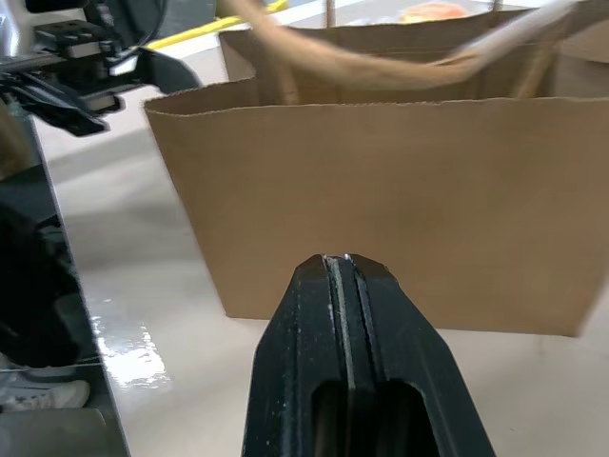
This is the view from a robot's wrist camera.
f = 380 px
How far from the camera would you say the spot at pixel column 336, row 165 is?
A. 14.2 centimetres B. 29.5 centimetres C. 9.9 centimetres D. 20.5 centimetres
A
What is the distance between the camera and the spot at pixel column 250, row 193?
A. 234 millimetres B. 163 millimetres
B
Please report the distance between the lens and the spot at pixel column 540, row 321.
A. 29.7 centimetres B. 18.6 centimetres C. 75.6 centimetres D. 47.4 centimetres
B
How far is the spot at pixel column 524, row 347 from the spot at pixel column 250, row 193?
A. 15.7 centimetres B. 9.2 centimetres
A
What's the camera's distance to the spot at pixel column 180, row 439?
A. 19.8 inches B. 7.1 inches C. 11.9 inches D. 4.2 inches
B
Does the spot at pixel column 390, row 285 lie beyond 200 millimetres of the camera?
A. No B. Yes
A
